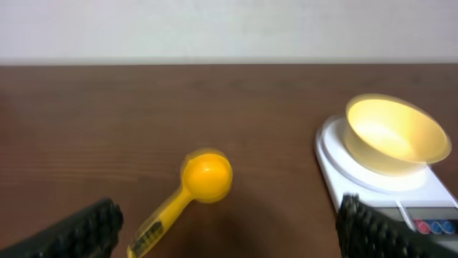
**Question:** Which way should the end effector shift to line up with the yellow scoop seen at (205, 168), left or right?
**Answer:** left

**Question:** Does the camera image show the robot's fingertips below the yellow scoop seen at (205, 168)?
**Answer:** yes

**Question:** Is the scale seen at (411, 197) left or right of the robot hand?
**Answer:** right

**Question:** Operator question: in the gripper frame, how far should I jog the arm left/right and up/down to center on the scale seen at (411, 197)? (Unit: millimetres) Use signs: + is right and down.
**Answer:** [224, 129]

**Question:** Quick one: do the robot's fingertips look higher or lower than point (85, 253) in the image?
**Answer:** higher

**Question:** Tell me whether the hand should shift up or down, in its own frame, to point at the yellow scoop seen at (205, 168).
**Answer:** down

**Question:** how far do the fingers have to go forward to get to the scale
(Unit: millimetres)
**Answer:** 148

